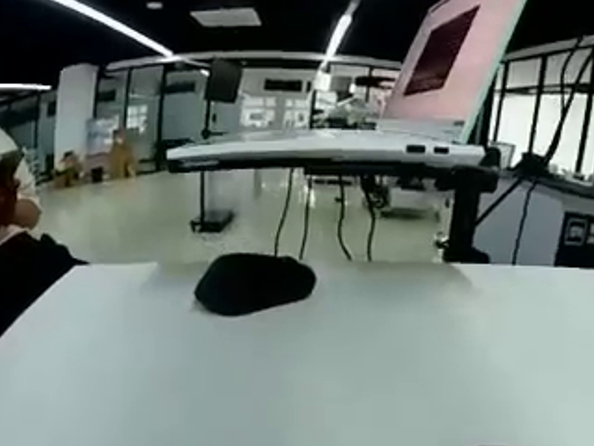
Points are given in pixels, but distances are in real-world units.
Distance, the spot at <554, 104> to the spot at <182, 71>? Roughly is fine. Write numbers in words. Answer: five hundred thirty-one centimetres
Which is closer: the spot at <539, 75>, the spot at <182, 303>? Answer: the spot at <182, 303>
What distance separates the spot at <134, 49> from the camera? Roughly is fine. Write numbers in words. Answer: five hundred fifty-nine centimetres
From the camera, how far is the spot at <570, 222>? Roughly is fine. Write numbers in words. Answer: one hundred fifty-nine centimetres
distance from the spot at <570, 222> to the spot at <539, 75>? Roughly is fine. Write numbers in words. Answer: three hundred sixty-two centimetres
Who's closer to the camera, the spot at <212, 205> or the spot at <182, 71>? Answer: the spot at <212, 205>
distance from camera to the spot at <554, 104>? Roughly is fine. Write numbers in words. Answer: three hundred eighty-four centimetres
